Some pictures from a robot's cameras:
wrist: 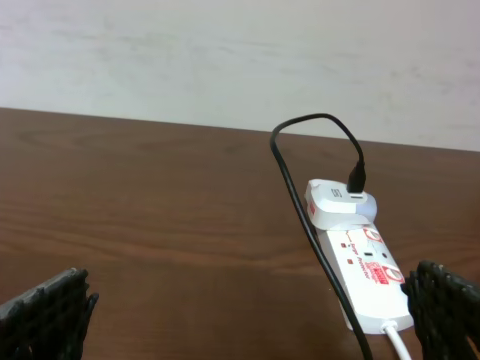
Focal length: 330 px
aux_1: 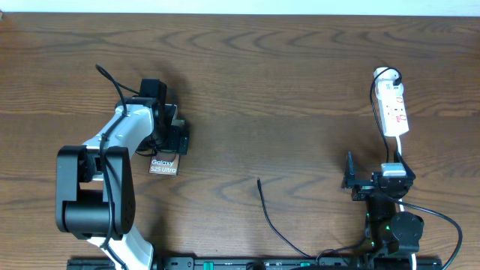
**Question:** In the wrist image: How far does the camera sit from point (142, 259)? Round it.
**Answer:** Along the camera's viewing axis, point (142, 259) is 13 inches out.

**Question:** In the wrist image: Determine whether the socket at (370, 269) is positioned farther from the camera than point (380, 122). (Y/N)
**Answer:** N.

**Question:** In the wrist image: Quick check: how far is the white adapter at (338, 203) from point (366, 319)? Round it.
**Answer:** A straight line from the white adapter at (338, 203) to point (366, 319) would be 5 inches long.

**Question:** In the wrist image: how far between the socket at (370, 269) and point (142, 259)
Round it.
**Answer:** Point (142, 259) lies at a distance from the socket at (370, 269) of about 9 inches.

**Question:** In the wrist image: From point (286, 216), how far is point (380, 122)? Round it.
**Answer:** Between point (286, 216) and point (380, 122), the distance is 13 inches.

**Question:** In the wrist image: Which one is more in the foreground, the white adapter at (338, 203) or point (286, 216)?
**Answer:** Between the white adapter at (338, 203) and point (286, 216), the lens is nearest to the white adapter at (338, 203).

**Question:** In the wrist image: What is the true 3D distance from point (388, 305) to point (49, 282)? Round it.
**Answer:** The straight-line distance between point (388, 305) and point (49, 282) is 11 inches.

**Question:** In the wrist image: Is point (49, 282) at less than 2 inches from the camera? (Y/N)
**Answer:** N.

